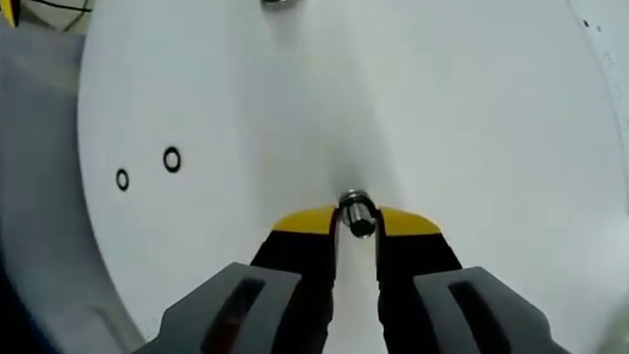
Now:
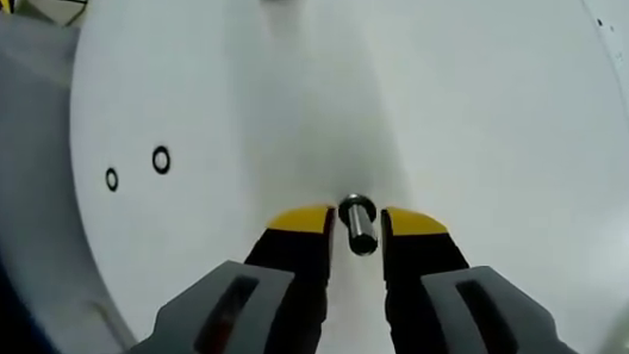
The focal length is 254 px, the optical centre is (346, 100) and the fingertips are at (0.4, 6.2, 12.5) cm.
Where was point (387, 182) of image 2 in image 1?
[382, 182]
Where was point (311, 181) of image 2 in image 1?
[311, 181]
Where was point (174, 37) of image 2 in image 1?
[180, 46]
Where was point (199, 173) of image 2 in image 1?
[207, 174]
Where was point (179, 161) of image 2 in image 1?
[189, 161]
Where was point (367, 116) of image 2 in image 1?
[363, 119]
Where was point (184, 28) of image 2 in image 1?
[190, 37]
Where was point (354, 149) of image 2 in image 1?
[350, 151]
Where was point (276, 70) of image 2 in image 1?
[278, 78]
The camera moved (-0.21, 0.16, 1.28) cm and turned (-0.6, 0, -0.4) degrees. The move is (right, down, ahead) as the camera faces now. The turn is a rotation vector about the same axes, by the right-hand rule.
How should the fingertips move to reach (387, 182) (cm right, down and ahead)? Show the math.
In image 1: (382, 182)
Lens distortion: small
Without the rotation = (382, 182) rotated by (0.6, 0, 0.4) degrees = (381, 179)
Parallax in x = 381 - 387 = -6 px, too small to triangulate
Depth by eye ≈ 13.4 cm
Right of the camera ≈ 2.3 cm
Down from the camera ≈ 4.6 cm
From the fingertips = (right, down, depth) - fingertips = (2.3, 4.6, 13.4) - (0.4, 6.2, 12.5) = (1.9, -1.6, 0.9) cm
Between the fingers? maybe
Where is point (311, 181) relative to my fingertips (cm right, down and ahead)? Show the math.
In image 1: (311, 181)
Lens distortion: small
Without the rotation = (311, 181) rotated by (0.6, 0, 0.4) degrees = (311, 178)
Parallax in y = 178 - 181 = -3 px, too small to triangulate
Depth by eye ≈ 13.4 cm
Right of the camera ≈ -1.9 cm
Down from the camera ≈ 4.5 cm
From the fingertips = (right, down, depth) - fingertips = (-1.9, 4.5, 13.4) - (0.4, 6.2, 12.5) = (-2.3, -1.7, 0.9) cm
Between the fingers? maybe
